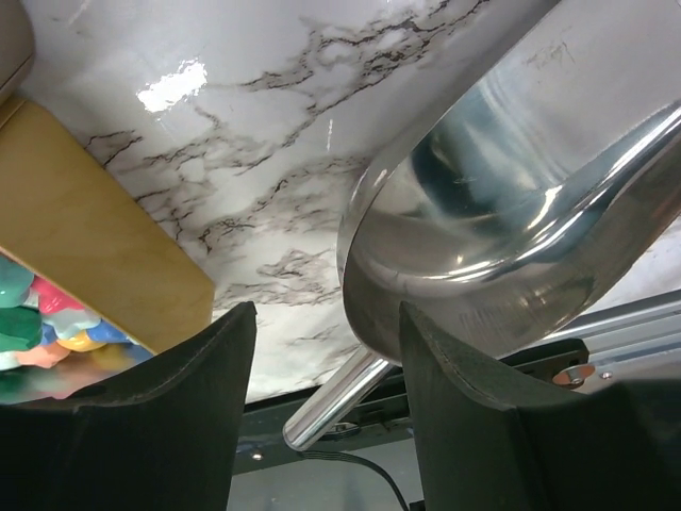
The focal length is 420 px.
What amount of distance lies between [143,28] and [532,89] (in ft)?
0.399

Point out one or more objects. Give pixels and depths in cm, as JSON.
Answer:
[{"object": "metal scoop", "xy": [500, 213], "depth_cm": 18.2}]

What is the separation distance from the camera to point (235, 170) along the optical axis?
0.152 m

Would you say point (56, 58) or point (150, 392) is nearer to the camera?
point (150, 392)

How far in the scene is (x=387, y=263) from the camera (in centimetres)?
19.7

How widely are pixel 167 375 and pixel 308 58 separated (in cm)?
9.6

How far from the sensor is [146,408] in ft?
0.218

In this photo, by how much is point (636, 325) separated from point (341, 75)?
0.268 meters

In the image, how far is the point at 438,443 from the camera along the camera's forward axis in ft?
0.307

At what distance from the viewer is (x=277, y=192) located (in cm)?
16.1

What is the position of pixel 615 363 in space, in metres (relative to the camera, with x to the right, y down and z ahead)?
(0.207, 0.080, 0.314)

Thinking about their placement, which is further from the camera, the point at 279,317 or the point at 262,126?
the point at 279,317

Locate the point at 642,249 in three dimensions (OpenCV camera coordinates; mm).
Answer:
(119, -3, 165)

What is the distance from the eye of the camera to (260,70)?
0.126m

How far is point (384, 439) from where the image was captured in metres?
0.381

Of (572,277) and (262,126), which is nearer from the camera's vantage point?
(262,126)

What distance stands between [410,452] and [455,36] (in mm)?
402

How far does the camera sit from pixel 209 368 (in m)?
0.097
